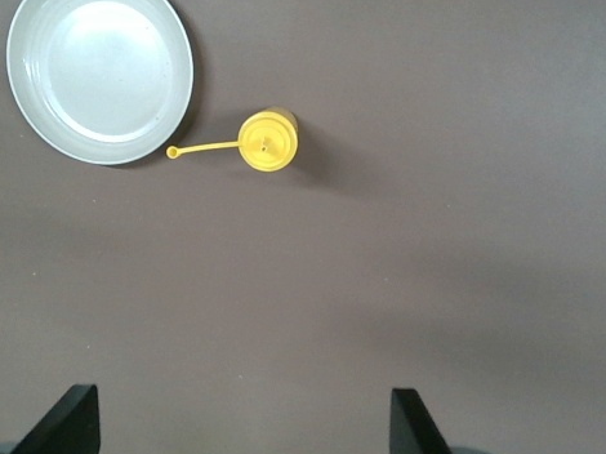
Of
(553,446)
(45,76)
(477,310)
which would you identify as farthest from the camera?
(553,446)

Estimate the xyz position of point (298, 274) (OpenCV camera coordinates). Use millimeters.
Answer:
(-6, 53, 571)

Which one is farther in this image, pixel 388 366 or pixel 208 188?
pixel 388 366

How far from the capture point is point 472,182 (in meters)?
0.54

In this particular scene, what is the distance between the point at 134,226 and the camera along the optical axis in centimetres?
56.6

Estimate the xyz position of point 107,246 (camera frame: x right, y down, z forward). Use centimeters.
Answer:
(-22.9, 2.3, 57.4)

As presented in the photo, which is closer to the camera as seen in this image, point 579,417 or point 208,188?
point 208,188

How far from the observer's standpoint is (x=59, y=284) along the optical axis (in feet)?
1.93

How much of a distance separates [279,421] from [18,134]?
0.46 metres

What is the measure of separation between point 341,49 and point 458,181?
0.18 metres

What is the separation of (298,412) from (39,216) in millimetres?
389

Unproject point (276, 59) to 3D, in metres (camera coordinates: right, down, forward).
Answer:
(-0.028, -0.173, 0.512)

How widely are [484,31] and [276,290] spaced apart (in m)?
0.35

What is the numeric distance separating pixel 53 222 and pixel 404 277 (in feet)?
1.34

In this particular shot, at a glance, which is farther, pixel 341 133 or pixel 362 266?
pixel 362 266

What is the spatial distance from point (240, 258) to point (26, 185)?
0.860 ft

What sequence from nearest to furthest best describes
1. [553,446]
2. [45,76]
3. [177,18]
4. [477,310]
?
[177,18] < [45,76] < [477,310] < [553,446]

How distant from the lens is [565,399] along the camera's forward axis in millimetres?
594

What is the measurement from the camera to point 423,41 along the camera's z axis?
1.645 ft

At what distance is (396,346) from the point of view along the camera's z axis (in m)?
0.59

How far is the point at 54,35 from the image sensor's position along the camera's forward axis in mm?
509

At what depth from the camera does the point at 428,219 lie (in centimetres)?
54.8

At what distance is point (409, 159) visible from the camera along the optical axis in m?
0.53
